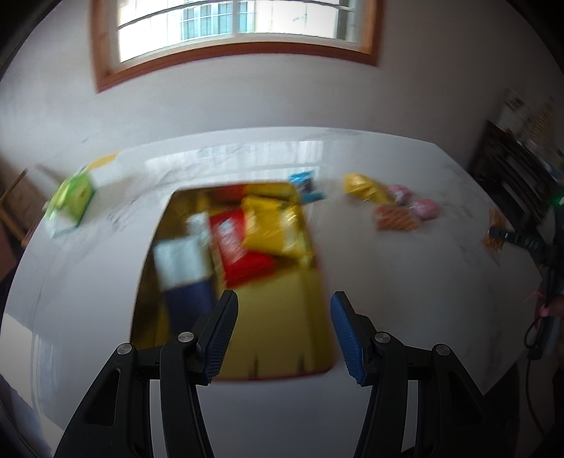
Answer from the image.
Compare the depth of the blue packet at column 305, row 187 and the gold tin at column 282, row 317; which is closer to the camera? the gold tin
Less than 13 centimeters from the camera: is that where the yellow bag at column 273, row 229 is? no
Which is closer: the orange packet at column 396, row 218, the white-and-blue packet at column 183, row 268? the white-and-blue packet
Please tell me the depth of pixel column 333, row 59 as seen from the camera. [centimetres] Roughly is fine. about 81 centimeters
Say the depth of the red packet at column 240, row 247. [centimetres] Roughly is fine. about 25 centimeters
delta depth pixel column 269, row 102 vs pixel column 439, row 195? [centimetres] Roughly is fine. about 58 centimeters
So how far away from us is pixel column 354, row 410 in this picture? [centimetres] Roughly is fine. about 15 centimeters
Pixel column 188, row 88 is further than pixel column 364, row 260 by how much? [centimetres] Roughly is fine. about 53 centimeters
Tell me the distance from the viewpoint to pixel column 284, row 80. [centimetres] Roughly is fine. about 88 centimeters
